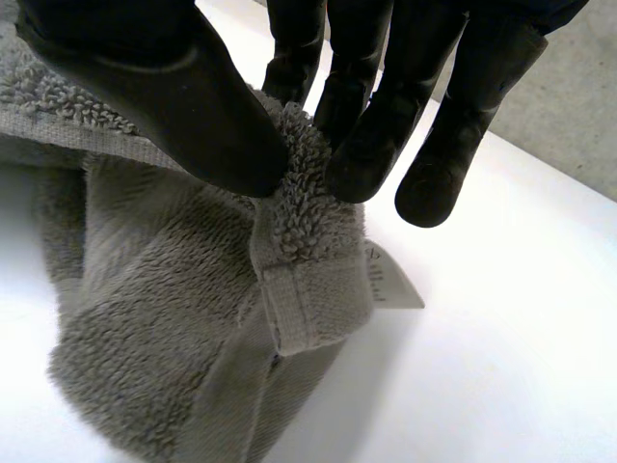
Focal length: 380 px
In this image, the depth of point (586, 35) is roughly 485 mm.
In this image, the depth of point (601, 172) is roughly 528 mm.
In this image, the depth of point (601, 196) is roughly 520 mm.
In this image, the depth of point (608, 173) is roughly 524 mm.
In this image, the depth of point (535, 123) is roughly 552 mm.
